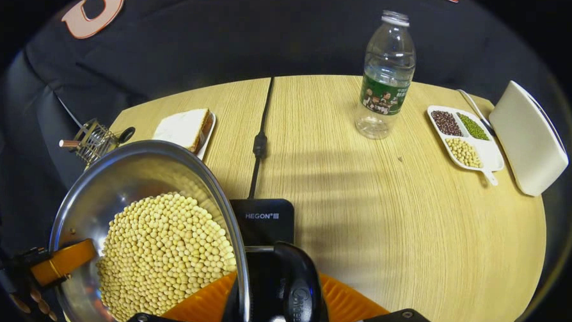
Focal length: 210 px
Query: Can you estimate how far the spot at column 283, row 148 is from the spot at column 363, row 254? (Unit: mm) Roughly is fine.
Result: Approx. 193 mm
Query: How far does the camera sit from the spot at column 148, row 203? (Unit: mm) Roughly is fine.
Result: Approx. 188 mm
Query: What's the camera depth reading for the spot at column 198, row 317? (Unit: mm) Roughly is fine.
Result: Approx. 60 mm
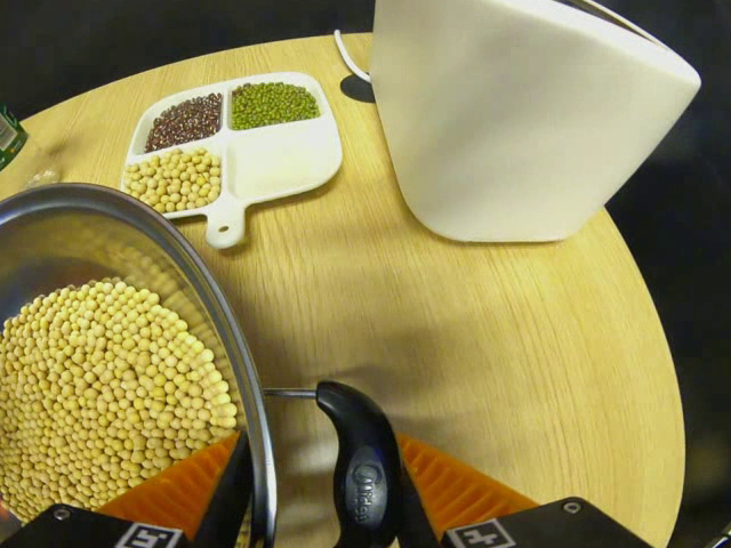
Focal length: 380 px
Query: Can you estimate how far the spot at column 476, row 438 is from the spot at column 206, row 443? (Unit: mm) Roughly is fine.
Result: Approx. 138 mm
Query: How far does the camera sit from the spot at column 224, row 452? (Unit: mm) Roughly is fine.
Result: Approx. 114 mm
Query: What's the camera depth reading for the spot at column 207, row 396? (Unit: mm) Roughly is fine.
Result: Approx. 151 mm
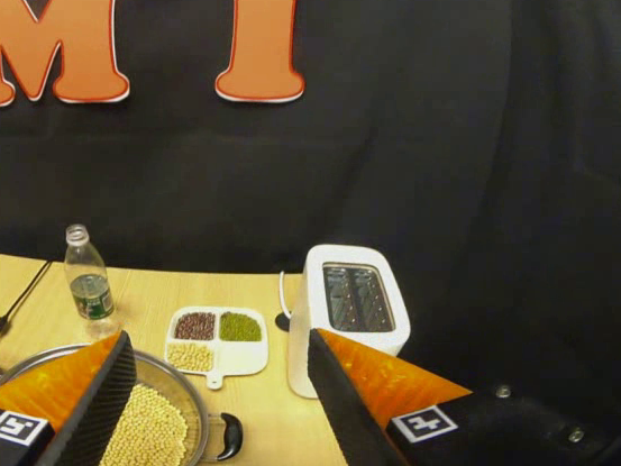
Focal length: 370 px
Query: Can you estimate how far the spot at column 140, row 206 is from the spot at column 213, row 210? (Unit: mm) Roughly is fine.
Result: Approx. 136 mm
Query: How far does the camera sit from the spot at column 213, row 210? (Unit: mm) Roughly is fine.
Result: Approx. 628 mm
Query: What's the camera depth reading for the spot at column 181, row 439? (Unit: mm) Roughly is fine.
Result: Approx. 336 mm
